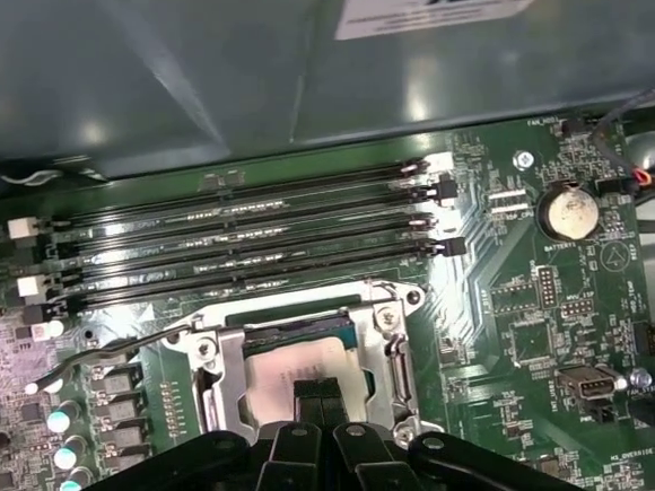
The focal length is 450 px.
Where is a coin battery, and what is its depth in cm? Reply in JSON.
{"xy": [567, 212], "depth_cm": 17.2}
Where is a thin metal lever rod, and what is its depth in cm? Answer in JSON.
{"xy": [103, 351], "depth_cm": 16.5}
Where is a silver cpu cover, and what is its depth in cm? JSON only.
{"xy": [217, 370], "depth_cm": 16.9}
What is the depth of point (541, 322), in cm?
17.8
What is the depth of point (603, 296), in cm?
17.9
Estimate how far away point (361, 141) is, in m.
0.171
